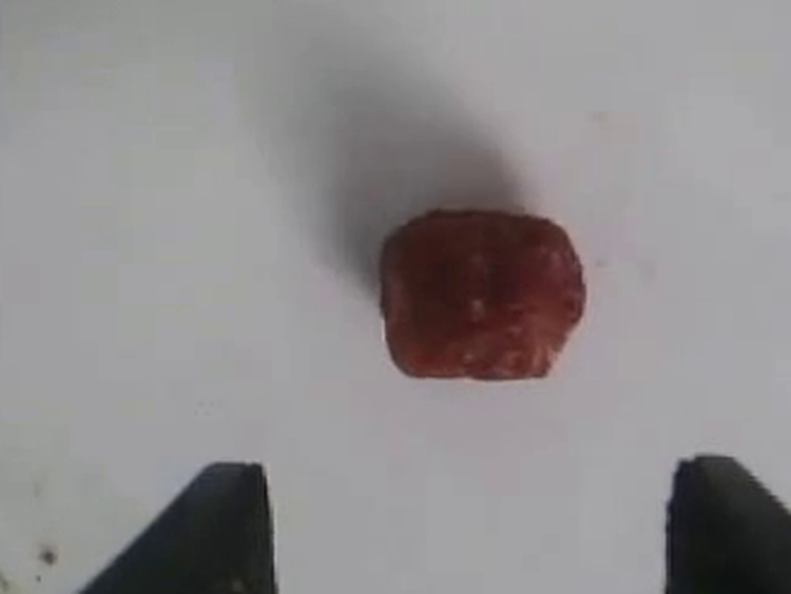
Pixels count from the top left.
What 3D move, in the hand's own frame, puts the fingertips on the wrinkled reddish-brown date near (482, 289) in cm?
0.2 cm right / 1.0 cm up / 4.2 cm forward

